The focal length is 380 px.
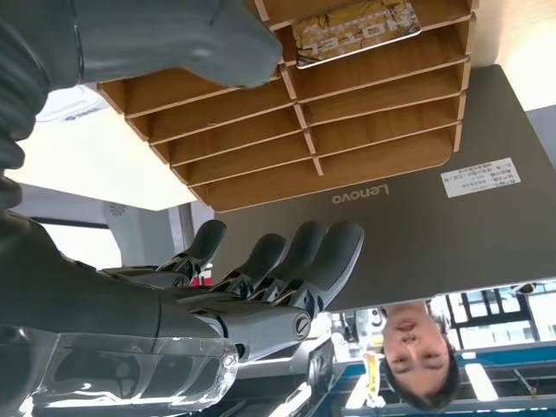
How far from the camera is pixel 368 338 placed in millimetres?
1824

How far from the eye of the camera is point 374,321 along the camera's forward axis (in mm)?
1859

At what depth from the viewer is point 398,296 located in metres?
0.320

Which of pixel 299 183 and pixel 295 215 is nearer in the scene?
pixel 299 183

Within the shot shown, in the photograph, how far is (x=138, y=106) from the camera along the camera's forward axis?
219 millimetres

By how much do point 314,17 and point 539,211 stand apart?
0.260 meters

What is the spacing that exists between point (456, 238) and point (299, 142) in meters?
0.172

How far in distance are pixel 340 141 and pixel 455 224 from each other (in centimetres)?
15.2

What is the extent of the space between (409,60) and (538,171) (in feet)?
0.660

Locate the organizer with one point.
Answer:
(300,114)

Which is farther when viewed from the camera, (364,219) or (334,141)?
(364,219)

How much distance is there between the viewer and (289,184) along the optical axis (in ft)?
0.925

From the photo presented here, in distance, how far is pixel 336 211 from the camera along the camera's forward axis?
1.259 feet

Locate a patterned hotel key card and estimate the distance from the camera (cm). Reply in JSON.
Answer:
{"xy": [356, 26], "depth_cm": 16.2}

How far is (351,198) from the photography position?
38.4 cm

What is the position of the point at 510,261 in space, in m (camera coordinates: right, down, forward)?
(0.187, 0.042, 0.301)

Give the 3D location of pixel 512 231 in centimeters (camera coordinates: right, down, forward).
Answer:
(19.5, 1.9, 31.1)

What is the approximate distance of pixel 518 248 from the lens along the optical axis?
0.303 metres
